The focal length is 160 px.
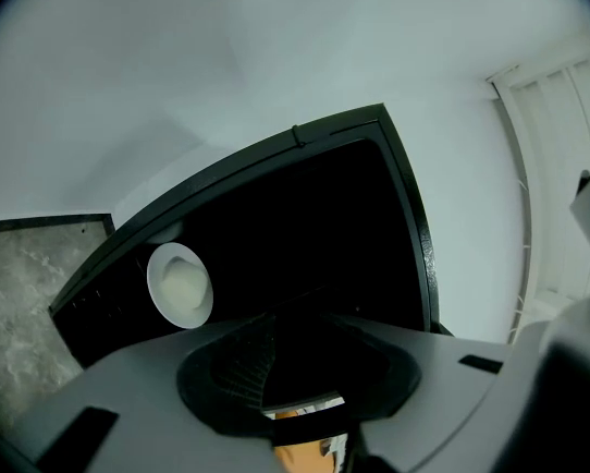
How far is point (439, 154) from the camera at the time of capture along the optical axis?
22.60 inches

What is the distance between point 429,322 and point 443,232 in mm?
722

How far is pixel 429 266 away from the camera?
171 mm

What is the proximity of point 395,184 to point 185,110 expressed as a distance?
1.800 feet

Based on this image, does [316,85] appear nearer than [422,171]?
Yes

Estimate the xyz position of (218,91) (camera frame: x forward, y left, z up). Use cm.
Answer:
(33.3, 21.2, 39.6)

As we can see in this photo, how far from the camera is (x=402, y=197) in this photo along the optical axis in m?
0.157

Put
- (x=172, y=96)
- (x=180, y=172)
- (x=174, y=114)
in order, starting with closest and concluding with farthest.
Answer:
(x=172, y=96)
(x=174, y=114)
(x=180, y=172)

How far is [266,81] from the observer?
1.198 feet

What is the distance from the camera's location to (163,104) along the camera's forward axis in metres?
0.280

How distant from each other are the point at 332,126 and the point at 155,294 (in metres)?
0.309

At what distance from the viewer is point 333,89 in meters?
0.471

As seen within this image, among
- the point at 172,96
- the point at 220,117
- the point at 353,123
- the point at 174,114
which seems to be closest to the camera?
the point at 353,123

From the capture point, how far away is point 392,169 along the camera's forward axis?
0.498ft

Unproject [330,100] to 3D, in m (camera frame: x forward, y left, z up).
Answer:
(0.493, -0.130, 0.501)

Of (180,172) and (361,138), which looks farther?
(180,172)

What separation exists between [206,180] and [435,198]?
88.7 cm

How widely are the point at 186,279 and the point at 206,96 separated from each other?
46.9 centimetres

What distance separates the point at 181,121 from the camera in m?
0.370

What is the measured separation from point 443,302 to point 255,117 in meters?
1.297

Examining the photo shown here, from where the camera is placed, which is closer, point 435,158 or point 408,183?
point 408,183

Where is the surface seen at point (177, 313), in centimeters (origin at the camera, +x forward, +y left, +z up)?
(21.4, 18.2, -12.1)

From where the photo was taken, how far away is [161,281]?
0.206 m
